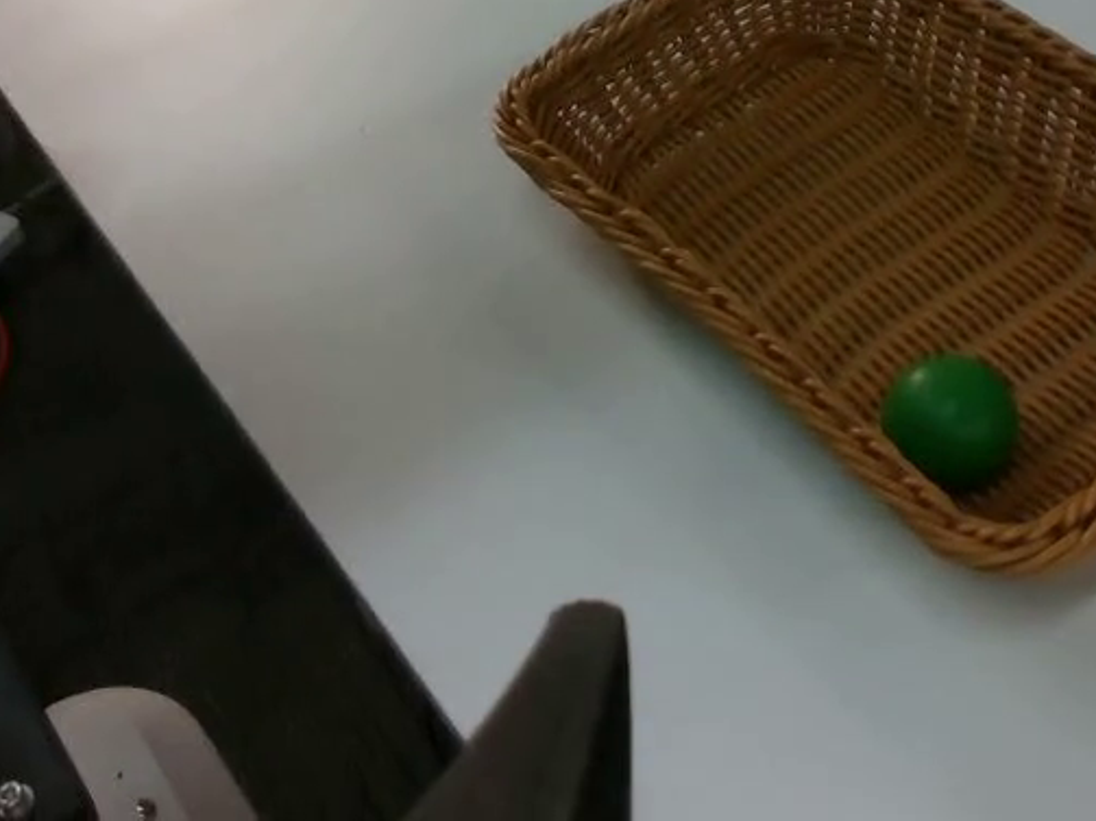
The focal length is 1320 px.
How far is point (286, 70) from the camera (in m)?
0.646
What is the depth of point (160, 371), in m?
1.470
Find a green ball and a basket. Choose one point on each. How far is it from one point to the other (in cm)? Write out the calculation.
Green ball: at (946, 408), depth ≈ 44.2 cm
Basket: at (870, 168), depth ≈ 56.3 cm
Difference in the image plane ≈ 9.6 cm
Depth difference = 56.3 - 44.2 = 12.1 cm
Distance = √(difference in the image plane² + depth difference²) = √(9.6² + 12.1²) = 15.4 cm
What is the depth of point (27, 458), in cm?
141.2
